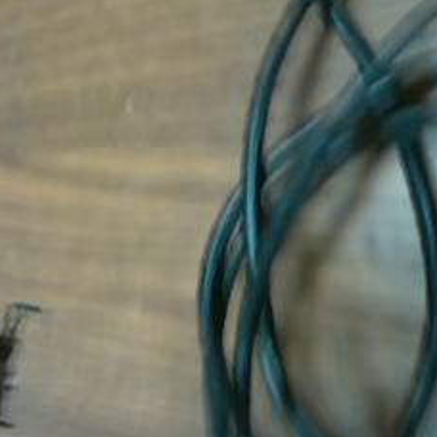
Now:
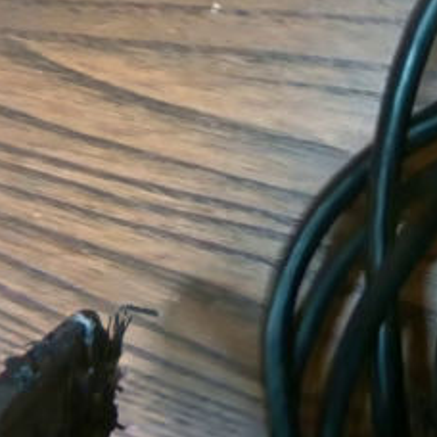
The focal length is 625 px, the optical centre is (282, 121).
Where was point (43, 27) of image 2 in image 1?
[23, 143]
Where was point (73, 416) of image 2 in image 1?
on the gripper
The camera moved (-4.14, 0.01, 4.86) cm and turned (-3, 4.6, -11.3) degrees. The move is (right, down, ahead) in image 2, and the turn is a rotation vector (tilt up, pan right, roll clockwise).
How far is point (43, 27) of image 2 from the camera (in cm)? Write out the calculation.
Match in image 1: (23, 143)
Lens distortion: small
Corrected for the turn = (23, 143) rotated by (3, -4.6, 11.3) degrees = (-34, 52)
Parallax in x = -34 - 43 = -77 px
Pixels from centre = -34 - 282 = -316 px
Depth = (focal length × move right - pixels from centre × move ahead) / parallax = (625 × (-4.14) - (-316) × 4.86) / (-77) = (-2587.5 - (-1535.76)) / (-77) = -1051.74 / (-77) = 13.7 cm
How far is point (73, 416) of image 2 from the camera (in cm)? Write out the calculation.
Match in image 1: it moves with the camera, so can't triangulate
Estimated depth ≈ 7.3 cm
